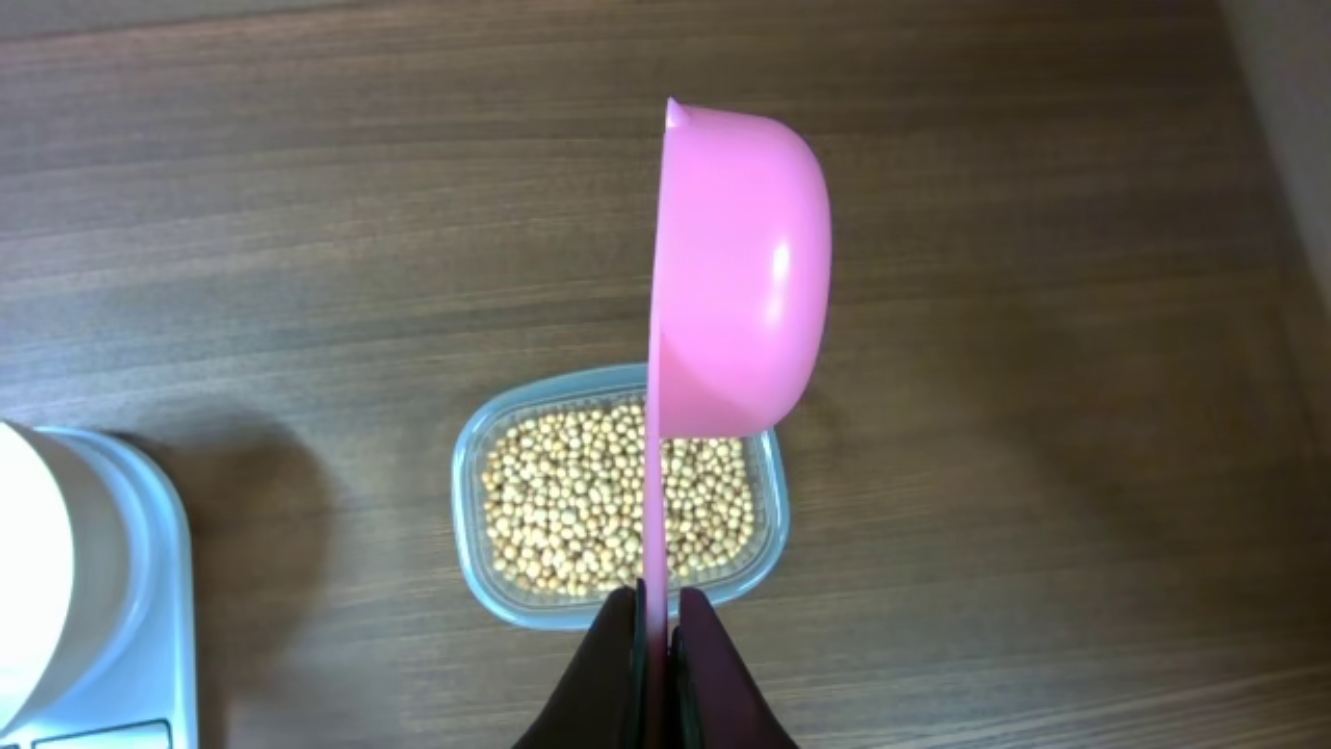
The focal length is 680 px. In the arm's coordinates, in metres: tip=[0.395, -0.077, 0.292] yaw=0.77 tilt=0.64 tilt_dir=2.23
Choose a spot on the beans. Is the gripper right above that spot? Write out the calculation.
Beans: pixel (606, 489)
Where the gripper would land: (619, 545)
Error right in the picture ≈ -0.007 m
Error up in the picture ≈ 0.027 m
Picture right, in the arm's axes = (cos(yaw), sin(yaw)) = (cos(0.77), sin(0.77)) = (0.718, 0.696)
Picture up, in the arm's axes = (-sin(yaw), cos(yaw)) = (-0.696, 0.718)
Move = error right × picture right + error up × picture up = -0.007 × (0.718, 0.696) + 0.027 × (-0.696, 0.718) = (-0.024, 0.015) m
New position = tip + move = (0.395, -0.077) + (-0.024, 0.015) = (0.371, -0.062) m
Distance to move = √((-0.024)² + 0.015²) = 0.028 m
Lined up (within 0.02 m)? 0.028 ≥ 0.02, so no
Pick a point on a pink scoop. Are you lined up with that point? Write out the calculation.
Pink scoop: pixel (739, 269)
Where the gripper would land: (619, 545)
Error right in the picture ≈ 0.014 m
Error up in the picture ≈ 0.055 m
Picture right, in the arm's axes = (cos(yaw), sin(yaw)) = (cos(0.77), sin(0.77)) = (0.718, 0.696)
Picture up, in the arm's axes = (-sin(yaw), cos(yaw)) = (-0.696, 0.718)
Move = error right × picture right + error up × picture up = 0.014 × (0.718, 0.696) + 0.055 × (-0.696, 0.718) = (-0.028, 0.049) m
New position = tip + move = (0.395, -0.077) + (-0.028, 0.049) = (0.367, -0.028) m
Distance to move = √((-0.028)² + 0.049²) = 0.056 m
Lined up (within 0.02 m)? 0.056 ≥ 0.02, so no
